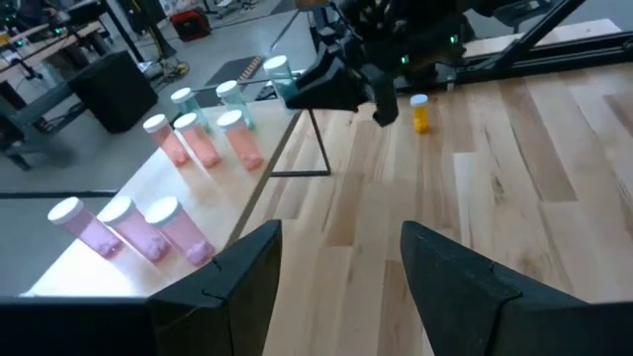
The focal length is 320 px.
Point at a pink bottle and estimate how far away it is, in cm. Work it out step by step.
Pixel: (69, 216)
Edges: (79, 238), (94, 216)
Size in pixels = sqrt((94 - 79)^2 + (238 - 216)^2) = 27 px
Physical size: about 2.3 cm
Distance from the camera = focal length * physical size / size in pixels = 320 * 2.3 / 27 = 27.3 cm
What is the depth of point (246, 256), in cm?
7.6
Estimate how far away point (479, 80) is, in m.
0.600
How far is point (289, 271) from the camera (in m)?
0.414
